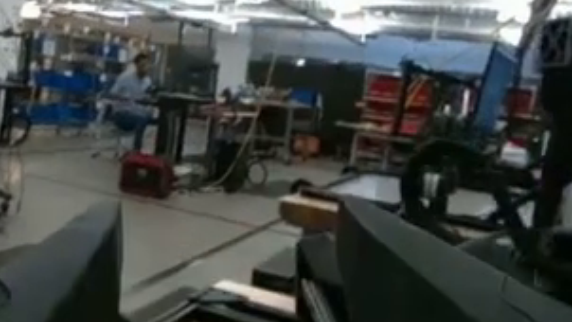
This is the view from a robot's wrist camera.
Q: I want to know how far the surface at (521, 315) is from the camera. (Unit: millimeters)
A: roughly 72 millimeters
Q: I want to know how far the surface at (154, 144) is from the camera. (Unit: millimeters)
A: roughly 6109 millimeters
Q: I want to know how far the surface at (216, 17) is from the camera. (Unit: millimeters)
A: roughly 6213 millimeters
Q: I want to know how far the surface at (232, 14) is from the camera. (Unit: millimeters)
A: roughly 6201 millimeters
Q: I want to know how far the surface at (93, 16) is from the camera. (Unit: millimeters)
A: roughly 6048 millimeters
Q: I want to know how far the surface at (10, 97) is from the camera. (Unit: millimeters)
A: roughly 4212 millimeters
